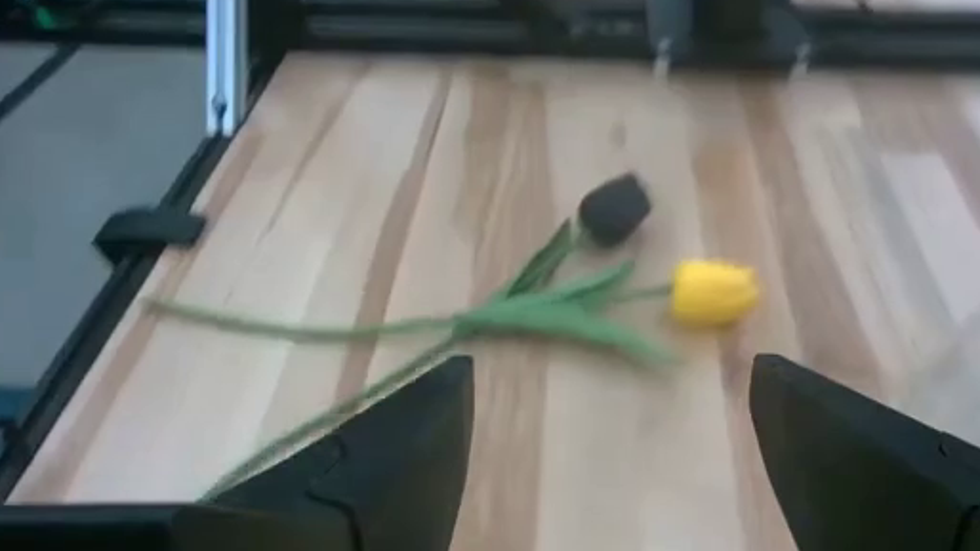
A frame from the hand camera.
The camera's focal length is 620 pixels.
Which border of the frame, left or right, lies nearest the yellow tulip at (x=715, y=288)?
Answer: Right.
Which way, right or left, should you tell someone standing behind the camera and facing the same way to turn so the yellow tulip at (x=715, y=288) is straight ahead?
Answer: Right.
